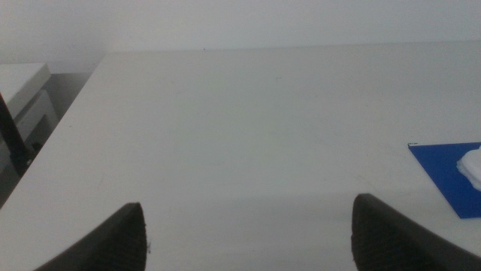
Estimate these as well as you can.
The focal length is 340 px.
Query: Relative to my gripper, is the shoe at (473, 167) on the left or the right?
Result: right
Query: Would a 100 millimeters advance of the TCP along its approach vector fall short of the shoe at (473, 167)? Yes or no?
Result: Yes.
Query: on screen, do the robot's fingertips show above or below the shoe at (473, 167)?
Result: Below.
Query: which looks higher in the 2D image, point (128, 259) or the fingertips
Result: The fingertips.
